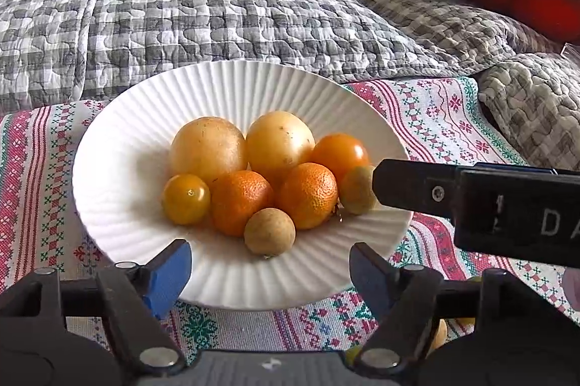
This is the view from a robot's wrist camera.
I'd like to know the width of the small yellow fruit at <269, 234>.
27 mm.
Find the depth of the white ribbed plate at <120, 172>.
224 mm.
